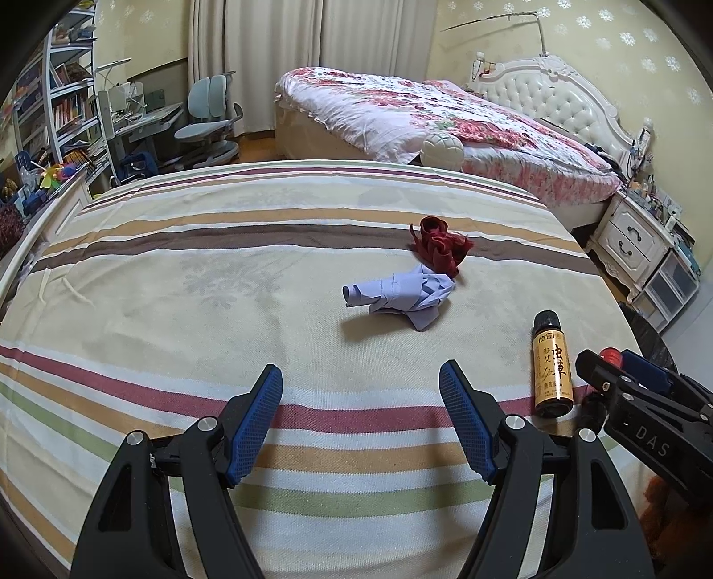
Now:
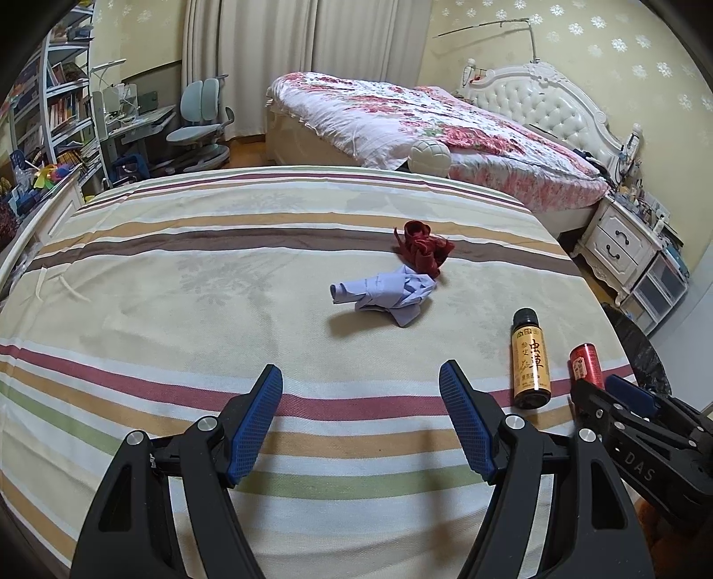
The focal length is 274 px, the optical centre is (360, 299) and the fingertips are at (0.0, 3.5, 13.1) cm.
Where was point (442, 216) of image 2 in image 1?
[458, 212]
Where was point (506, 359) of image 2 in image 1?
[527, 365]
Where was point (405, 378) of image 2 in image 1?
[422, 387]
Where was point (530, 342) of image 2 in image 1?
[552, 347]
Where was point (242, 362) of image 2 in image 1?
[248, 370]
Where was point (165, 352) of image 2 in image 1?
[169, 358]
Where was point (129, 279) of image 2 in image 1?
[131, 280]
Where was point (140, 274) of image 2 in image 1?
[143, 275]
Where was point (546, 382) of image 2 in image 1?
[568, 391]
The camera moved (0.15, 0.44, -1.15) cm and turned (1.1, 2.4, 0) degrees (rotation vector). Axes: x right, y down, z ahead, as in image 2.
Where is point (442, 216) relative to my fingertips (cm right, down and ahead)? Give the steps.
Match in image 1: (458, 212)
Lens distortion: small
Corrected for the turn = (458, 212) rotated by (-1.1, -2.4, 0) degrees = (445, 219)
Parallax in x = 445 - 442 = 3 px, too small to triangulate
Depth by eye ≈ 28.1 cm
Right of the camera ≈ 9.1 cm
Down from the camera ≈ -9.1 cm
Offset = (right, down, depth) - fingertips = (9.1, -9.1, 28.1) - (0.0, 3.5, 13.1) = (9.1, -12.6, 15.0) cm
Is that point where the fingertips would close? no
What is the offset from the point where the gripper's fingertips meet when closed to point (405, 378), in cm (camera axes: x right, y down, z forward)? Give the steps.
Match in image 1: (422, 387)
Lens distortion: too large to triangulate
Depth by eye ≈ 14.8 cm
Right of the camera = (x - centre x) * depth / focal length = (405 - 360) * 14.8 / 274 = 2.4 cm
Down from the camera = (y - centre y) * depth / focal length = (378 - 299) * 14.8 / 274 = 4.3 cm
Offset = (right, down, depth) - fingertips = (2.4, 4.3, 14.8) - (0.0, 3.5, 13.1) = (2.4, 0.8, 1.7) cm
Is that point where the fingertips would close? maybe
